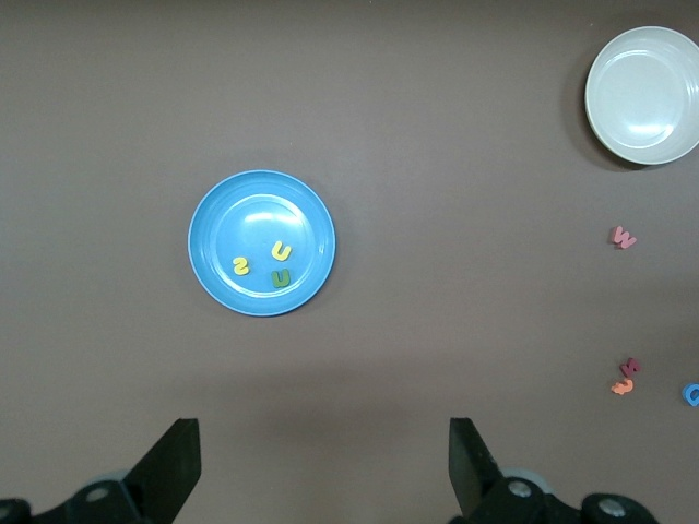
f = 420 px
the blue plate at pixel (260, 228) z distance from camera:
59.2 centimeters
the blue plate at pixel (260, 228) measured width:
19.6 centimeters
